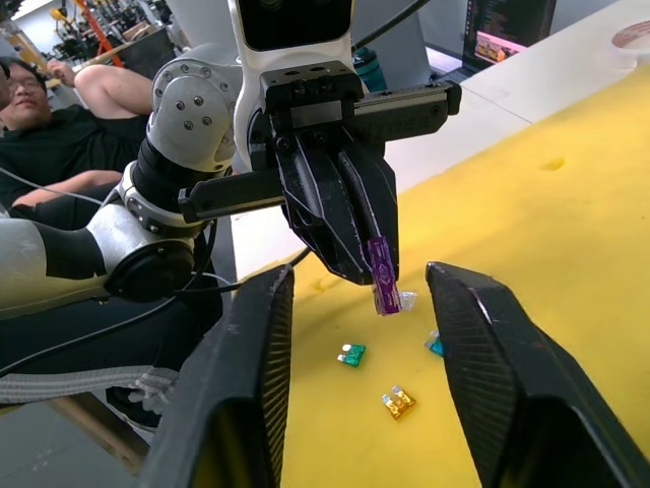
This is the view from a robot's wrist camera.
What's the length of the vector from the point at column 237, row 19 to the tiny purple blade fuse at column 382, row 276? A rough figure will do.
5 in.
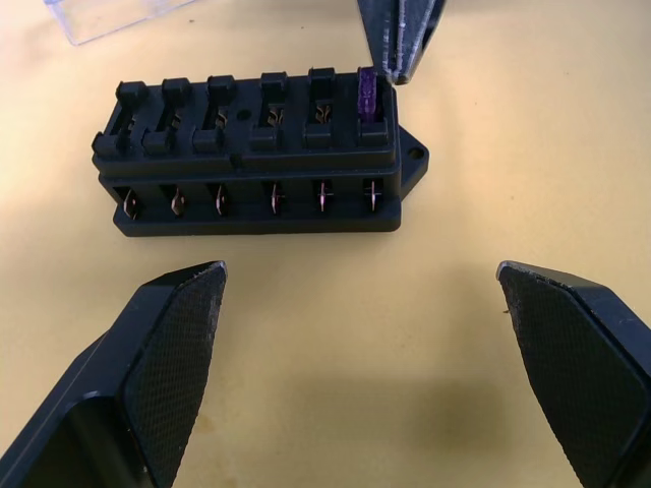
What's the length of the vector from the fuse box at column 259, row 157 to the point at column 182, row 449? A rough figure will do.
3 in.
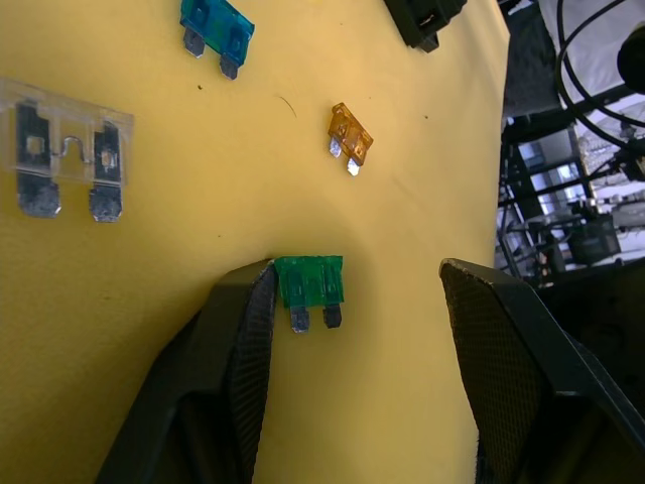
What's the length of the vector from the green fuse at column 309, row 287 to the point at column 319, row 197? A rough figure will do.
1 in.
